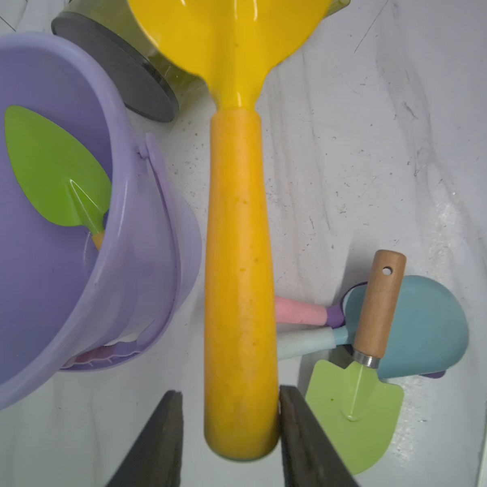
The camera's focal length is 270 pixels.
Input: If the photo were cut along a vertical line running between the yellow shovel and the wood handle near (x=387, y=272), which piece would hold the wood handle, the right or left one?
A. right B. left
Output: A
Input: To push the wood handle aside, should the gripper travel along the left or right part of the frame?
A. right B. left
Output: A
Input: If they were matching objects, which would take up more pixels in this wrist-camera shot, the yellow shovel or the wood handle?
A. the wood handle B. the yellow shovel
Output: B
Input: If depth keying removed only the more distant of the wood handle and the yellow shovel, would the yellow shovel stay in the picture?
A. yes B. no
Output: A
